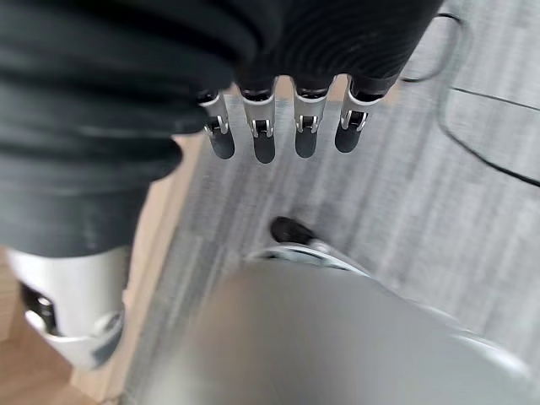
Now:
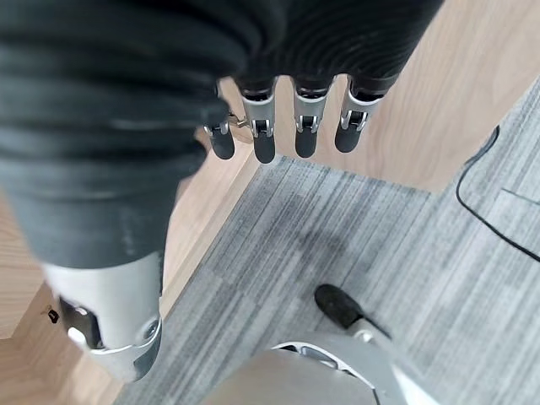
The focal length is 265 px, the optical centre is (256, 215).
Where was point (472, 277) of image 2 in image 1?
[437, 182]
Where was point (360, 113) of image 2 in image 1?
on the gripper
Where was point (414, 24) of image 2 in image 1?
on the gripper
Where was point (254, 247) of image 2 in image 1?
[227, 200]
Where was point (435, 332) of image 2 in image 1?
[409, 241]
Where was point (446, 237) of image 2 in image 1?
[409, 149]
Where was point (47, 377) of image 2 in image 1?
[54, 366]
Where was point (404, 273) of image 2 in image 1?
[374, 193]
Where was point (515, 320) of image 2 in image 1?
[481, 214]
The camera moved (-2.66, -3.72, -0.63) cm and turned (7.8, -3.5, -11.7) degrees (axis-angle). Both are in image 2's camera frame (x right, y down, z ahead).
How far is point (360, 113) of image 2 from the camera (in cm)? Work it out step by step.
Same point in image 1: it moves with the camera, so can't triangulate
Estimated depth: about 13.3 cm
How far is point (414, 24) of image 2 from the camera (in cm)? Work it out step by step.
Same point in image 1: it moves with the camera, so can't triangulate
Estimated depth: about 6.1 cm
